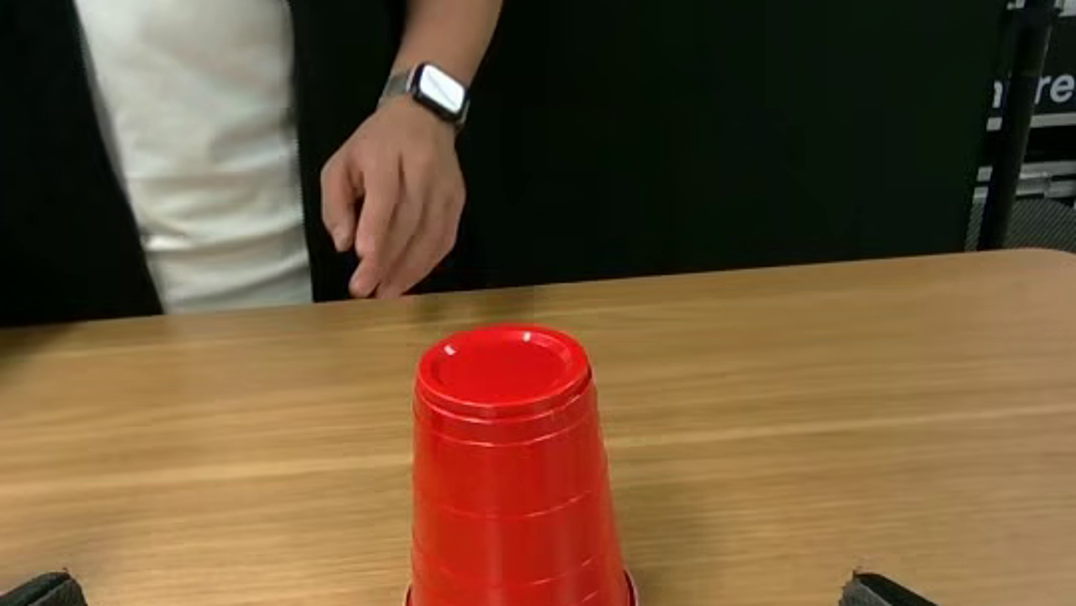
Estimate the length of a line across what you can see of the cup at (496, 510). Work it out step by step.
True size ≈ 6.9 cm
Endpoints: (415, 510), (612, 510)
Size in pixels = 612 − 415 = 197 px
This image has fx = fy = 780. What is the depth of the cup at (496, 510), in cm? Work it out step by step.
Depth = focal length × true size / size in pixels = 780 × 6.9 / 197 = 27.3 cm
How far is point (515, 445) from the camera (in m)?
0.244
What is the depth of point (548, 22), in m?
0.761
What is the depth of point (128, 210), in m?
0.629
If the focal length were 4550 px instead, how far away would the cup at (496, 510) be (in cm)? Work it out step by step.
Depth = focal length × true size / size in pixels = 4550 × 6.9 / 197 = 159.4 cm
